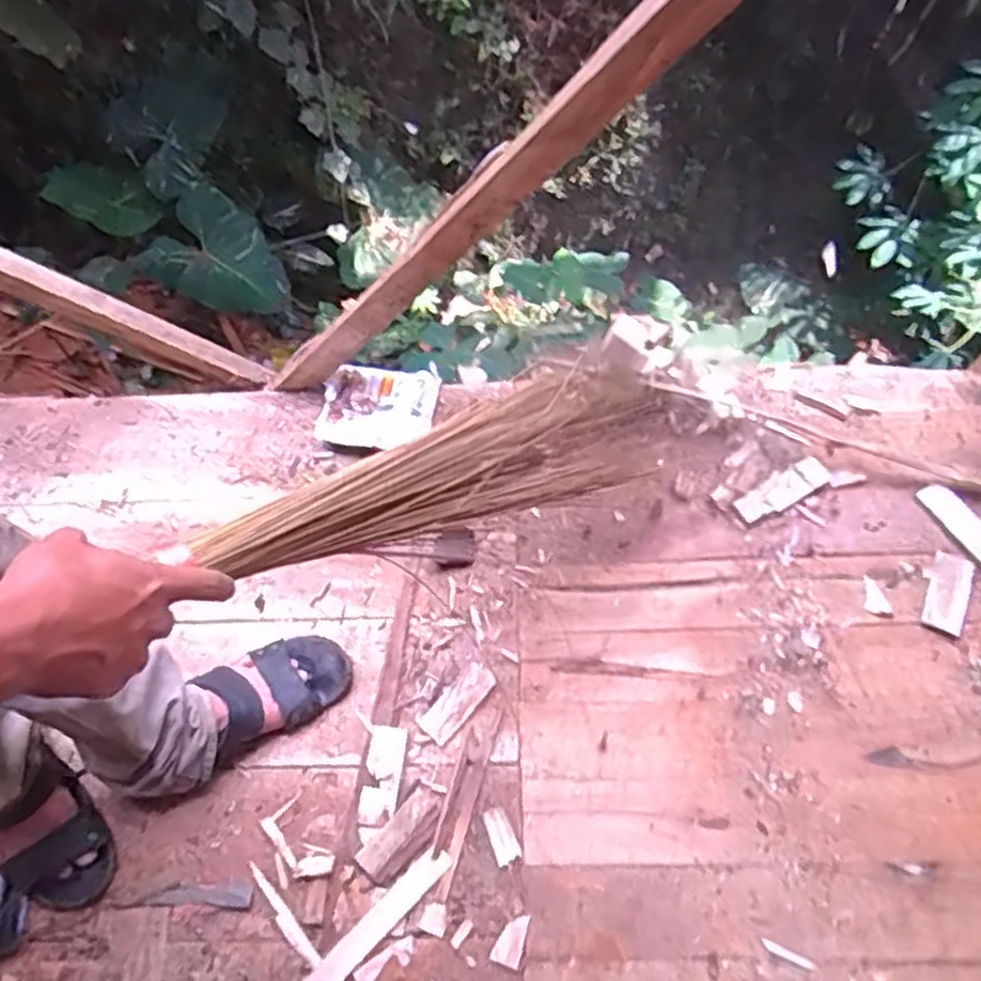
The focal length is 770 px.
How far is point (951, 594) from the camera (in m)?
0.957
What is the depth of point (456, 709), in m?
0.920
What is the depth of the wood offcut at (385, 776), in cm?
88.8
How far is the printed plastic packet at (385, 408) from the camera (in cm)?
110.2
